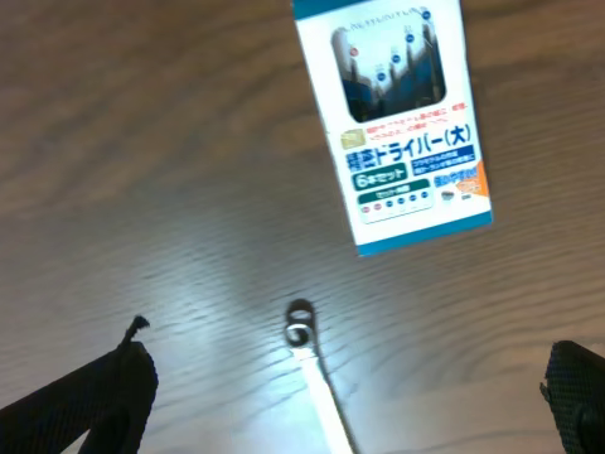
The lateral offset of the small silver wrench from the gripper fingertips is 29mm to the left.
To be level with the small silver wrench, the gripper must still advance 139mm.
